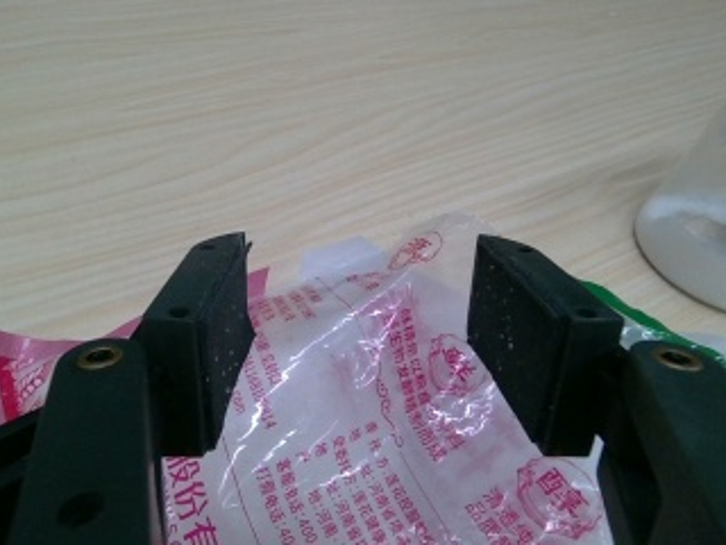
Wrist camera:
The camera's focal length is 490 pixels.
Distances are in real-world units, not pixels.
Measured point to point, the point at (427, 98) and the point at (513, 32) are 14.2 cm apart.
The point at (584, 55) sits 39.6 cm from the camera.
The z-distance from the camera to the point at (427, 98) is 32.5 cm.
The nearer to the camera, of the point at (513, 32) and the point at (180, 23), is the point at (180, 23).
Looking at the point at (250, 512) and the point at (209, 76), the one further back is the point at (209, 76).
